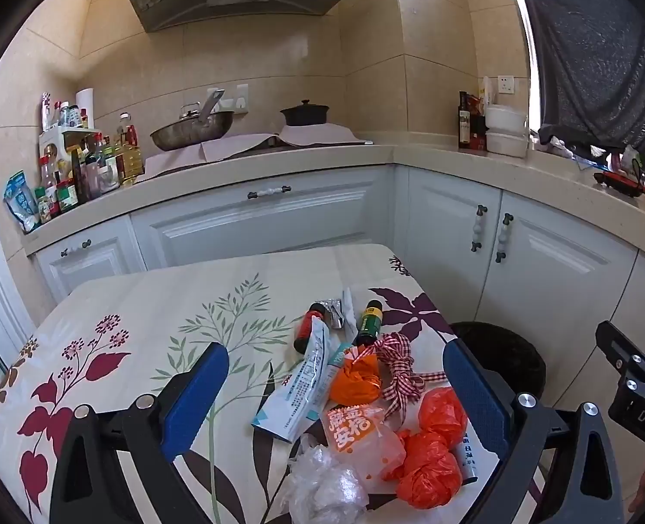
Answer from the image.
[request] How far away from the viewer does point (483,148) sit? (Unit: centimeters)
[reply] It's about 84.2cm away.
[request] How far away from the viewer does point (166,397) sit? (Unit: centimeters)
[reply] It's about 6.9cm away.
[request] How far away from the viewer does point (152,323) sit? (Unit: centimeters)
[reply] It's about 32.9cm away.
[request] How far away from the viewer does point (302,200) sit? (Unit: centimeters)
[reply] It's about 74.3cm away.
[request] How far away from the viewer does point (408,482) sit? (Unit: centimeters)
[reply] It's about 11.3cm away.
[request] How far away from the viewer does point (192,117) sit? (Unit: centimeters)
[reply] It's about 65.8cm away.
